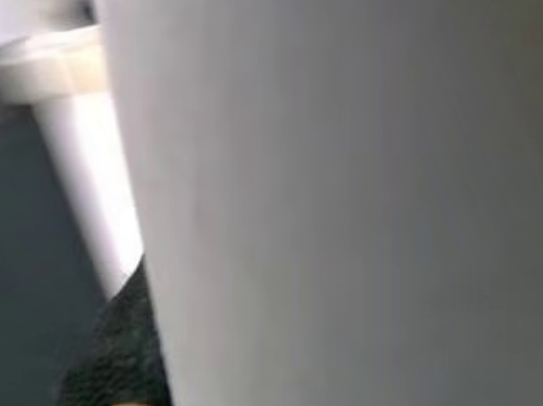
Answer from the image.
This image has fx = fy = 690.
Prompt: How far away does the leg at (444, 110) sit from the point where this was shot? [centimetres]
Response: ~4.5 centimeters

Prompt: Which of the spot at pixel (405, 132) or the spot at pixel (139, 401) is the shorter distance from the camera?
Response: the spot at pixel (405, 132)

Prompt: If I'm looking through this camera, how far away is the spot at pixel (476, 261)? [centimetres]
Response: ~5.0 centimeters

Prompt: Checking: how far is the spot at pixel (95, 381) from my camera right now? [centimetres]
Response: ~7.1 centimeters

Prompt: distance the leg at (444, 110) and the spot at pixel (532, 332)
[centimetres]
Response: ~2.0 centimeters

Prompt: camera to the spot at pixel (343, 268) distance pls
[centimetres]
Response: ~5.3 centimeters

